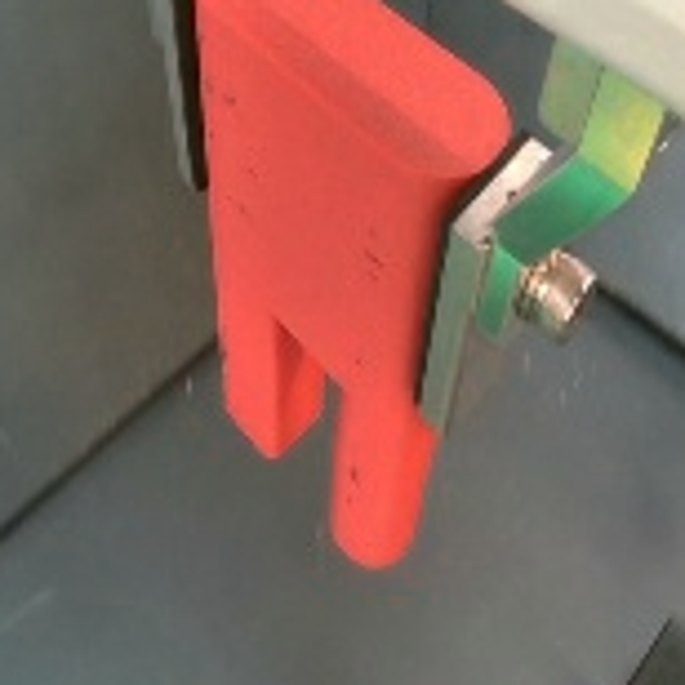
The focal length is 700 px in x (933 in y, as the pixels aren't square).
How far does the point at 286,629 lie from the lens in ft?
0.886

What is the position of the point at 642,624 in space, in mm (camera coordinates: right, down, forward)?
(119, 85, 280)

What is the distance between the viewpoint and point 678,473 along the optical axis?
31.7cm

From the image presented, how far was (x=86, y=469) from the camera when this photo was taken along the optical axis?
300 mm

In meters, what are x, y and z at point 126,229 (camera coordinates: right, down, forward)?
(-0.096, -0.038, 0.306)

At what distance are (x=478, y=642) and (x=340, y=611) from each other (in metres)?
0.055

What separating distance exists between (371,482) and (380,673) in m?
0.118

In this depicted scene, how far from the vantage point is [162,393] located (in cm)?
32.3

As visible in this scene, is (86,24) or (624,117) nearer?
(624,117)

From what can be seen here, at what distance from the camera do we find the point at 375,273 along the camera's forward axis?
0.130m

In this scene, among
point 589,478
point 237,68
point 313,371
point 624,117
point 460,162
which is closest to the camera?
point 624,117

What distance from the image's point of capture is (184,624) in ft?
0.879

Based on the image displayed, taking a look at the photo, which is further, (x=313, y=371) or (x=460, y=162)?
(x=313, y=371)

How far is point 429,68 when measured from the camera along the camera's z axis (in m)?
0.125

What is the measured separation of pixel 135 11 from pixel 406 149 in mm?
237

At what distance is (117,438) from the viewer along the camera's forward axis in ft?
1.015

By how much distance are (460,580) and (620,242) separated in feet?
0.522

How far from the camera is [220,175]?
0.511 ft

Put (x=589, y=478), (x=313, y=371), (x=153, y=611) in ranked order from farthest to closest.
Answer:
(x=589, y=478)
(x=153, y=611)
(x=313, y=371)

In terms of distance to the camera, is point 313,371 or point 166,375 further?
point 166,375

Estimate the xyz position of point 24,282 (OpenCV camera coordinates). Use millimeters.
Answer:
(-132, -19, 281)

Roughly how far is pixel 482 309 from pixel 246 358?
0.277 ft

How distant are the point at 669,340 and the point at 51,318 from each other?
0.288 meters
